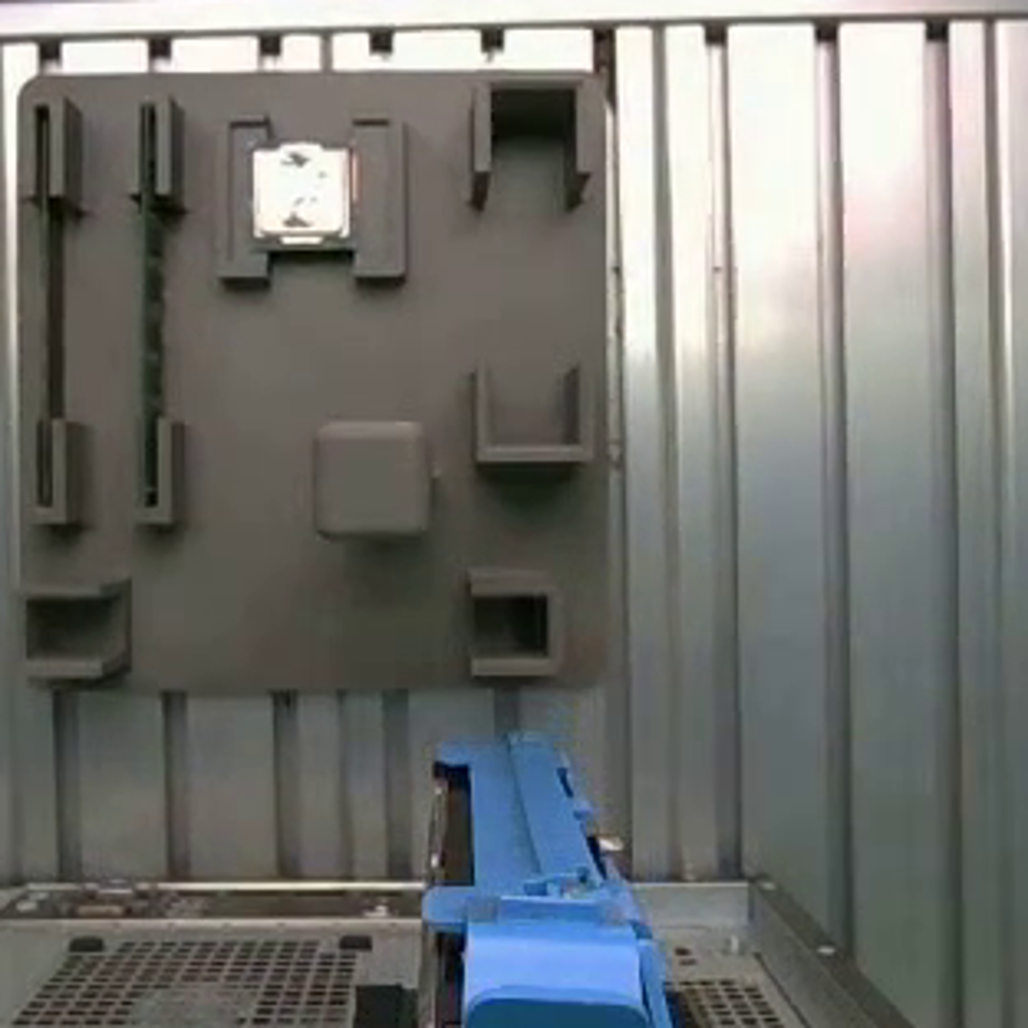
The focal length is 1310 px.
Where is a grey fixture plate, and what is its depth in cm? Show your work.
Location: (321, 598)
Edge pixels: (307, 65), (316, 691)
Apparent span = sqrt((316 - 307)^2 + (691 - 65)^2) = 626 px
Physical span ≈ 22.1 cm
Depth = focal length * physical span / apparent span = 1310 * 22.1 / 626 = 46.2 cm
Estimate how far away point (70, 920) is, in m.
0.414
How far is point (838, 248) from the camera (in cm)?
46.8
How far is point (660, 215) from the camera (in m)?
0.468
